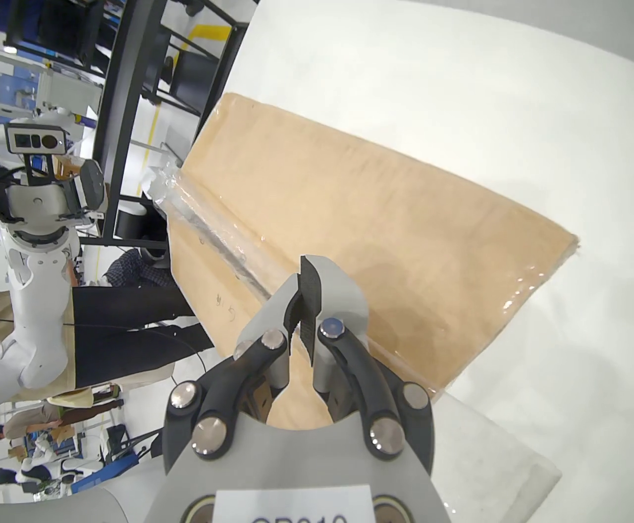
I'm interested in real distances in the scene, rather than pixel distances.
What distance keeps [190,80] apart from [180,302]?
1.31m

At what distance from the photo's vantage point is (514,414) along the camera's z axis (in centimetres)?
22.4

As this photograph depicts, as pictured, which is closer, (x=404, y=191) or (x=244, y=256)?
(x=404, y=191)

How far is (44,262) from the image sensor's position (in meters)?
0.34

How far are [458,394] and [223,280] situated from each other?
27.3cm

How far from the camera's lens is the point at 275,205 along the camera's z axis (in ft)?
0.57

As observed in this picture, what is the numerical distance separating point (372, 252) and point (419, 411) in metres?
0.08

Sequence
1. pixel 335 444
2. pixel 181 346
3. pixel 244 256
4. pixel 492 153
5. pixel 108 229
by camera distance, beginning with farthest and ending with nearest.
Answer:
pixel 181 346 > pixel 108 229 > pixel 492 153 > pixel 244 256 > pixel 335 444

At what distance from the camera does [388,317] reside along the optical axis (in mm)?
123

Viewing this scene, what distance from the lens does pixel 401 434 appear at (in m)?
0.06

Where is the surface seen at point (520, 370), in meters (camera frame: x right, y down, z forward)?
(0.202, 0.102, 0.221)

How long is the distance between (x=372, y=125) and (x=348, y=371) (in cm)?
32.8

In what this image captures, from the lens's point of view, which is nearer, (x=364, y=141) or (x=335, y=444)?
(x=335, y=444)

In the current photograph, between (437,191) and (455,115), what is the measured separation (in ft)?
0.66

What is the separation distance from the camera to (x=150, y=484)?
43.2 cm

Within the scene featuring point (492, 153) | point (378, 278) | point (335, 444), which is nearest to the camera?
point (335, 444)

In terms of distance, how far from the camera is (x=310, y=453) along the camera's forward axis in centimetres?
5.4

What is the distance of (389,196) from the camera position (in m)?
0.13

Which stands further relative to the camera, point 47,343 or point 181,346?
point 181,346

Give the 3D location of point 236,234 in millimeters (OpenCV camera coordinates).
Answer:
(-60, -22, 191)

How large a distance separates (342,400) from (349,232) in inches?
3.53

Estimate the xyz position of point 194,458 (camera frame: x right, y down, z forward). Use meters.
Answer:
(-0.026, 0.044, 0.053)

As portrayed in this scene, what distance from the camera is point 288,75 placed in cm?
38.7
